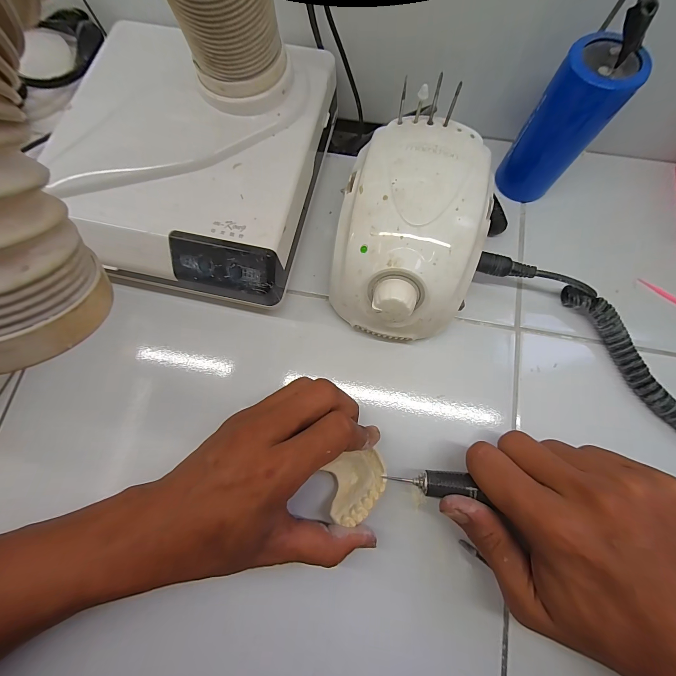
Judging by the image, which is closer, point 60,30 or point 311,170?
point 311,170

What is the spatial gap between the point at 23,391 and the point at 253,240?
24.3 cm

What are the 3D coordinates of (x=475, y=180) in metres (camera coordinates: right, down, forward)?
(0.089, -0.103, 0.196)

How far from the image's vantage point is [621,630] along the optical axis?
0.142 metres

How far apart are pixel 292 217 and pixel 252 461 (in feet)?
0.550

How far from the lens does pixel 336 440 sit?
172 mm

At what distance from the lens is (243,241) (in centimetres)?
20.3

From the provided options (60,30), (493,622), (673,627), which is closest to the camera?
(673,627)

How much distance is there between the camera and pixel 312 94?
0.232m

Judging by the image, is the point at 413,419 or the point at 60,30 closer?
the point at 413,419

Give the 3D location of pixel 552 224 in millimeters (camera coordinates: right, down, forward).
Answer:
(233, -123, 326)

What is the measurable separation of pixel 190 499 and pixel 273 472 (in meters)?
0.052

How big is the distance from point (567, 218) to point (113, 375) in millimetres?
522

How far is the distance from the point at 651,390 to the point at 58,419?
505mm

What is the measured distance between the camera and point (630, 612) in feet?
0.463

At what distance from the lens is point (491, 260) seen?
0.764 feet

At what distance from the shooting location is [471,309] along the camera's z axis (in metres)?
0.257

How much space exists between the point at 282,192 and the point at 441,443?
8.66 inches

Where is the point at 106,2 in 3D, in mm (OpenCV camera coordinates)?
(-197, -287, 257)

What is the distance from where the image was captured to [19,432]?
0.254 meters

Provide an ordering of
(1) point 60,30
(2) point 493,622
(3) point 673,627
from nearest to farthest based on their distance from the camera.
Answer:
(3) point 673,627, (2) point 493,622, (1) point 60,30

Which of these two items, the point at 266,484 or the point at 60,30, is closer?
the point at 266,484

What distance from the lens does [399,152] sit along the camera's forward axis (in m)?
0.200
